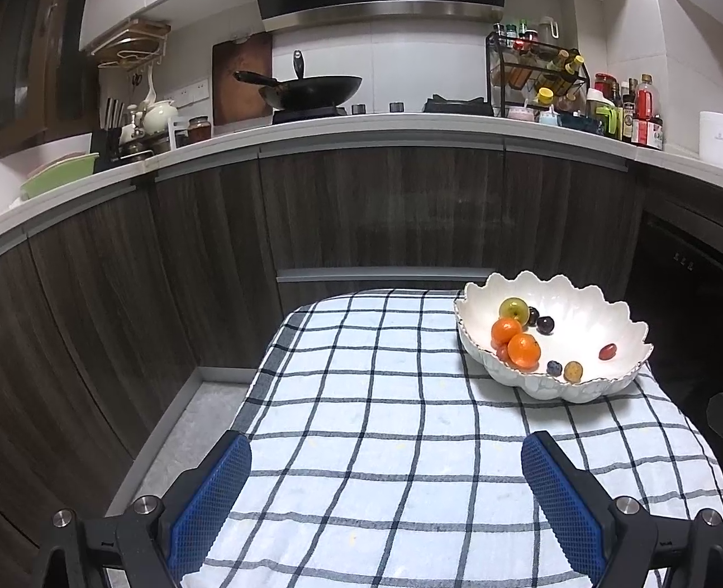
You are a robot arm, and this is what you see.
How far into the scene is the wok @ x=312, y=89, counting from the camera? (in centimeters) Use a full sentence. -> The range from the camera to the wok @ x=312, y=89 is 87.0 cm.
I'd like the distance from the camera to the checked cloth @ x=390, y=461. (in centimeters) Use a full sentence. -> In camera coordinates, the checked cloth @ x=390, y=461 has a depth of 30.6 cm.
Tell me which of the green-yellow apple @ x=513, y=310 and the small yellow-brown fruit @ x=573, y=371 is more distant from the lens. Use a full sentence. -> Checking the green-yellow apple @ x=513, y=310 against the small yellow-brown fruit @ x=573, y=371, the farther from the camera turns out to be the green-yellow apple.
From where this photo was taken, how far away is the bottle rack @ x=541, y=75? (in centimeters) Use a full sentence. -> Relative to the camera, the bottle rack @ x=541, y=75 sits at a depth of 91.1 cm.
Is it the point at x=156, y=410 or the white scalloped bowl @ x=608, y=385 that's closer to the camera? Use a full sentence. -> Of the two, the point at x=156, y=410 and the white scalloped bowl @ x=608, y=385, the one nearest the camera is the white scalloped bowl @ x=608, y=385.
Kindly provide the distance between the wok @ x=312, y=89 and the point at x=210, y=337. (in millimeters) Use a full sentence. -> The estimated distance from the point at x=210, y=337 to the wok @ x=312, y=89 is 834 mm.
